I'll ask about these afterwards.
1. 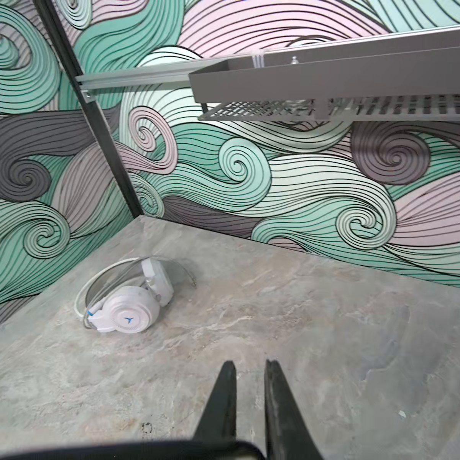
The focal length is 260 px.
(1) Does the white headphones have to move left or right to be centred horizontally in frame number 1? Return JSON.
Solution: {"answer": "right"}
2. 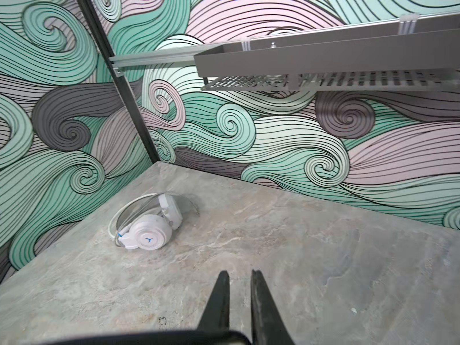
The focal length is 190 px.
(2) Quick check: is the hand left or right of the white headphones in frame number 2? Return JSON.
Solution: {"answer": "right"}
